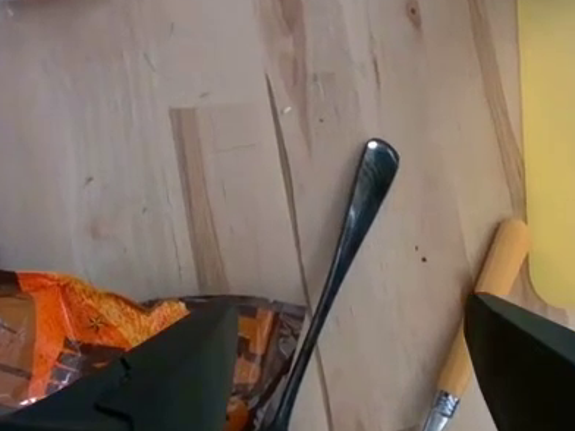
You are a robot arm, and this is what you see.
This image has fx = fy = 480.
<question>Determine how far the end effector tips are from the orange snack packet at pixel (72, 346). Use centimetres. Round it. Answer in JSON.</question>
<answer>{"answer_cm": 11}</answer>
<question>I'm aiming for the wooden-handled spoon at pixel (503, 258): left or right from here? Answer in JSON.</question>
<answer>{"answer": "right"}</answer>
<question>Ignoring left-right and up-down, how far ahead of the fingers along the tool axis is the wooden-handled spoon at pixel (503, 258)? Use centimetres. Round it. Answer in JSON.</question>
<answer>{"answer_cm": 12}</answer>
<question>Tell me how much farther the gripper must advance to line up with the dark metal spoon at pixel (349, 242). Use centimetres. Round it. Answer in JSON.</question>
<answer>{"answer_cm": 10}</answer>
